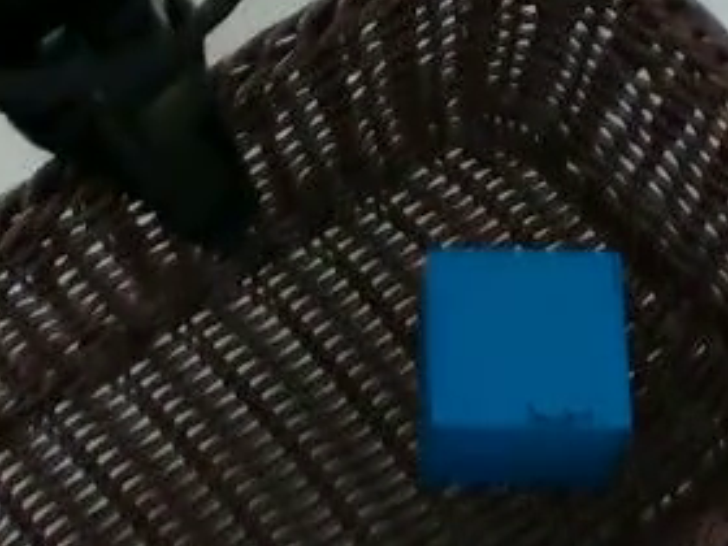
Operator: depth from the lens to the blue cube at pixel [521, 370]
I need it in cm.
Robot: around 45 cm
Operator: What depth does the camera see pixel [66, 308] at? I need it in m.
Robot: around 0.48 m
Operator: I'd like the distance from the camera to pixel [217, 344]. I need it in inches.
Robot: around 20 in
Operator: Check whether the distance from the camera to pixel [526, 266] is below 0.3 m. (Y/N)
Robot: N
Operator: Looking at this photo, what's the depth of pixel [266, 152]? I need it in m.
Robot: around 0.50 m
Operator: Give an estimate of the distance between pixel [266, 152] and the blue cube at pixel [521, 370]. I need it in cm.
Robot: around 11 cm
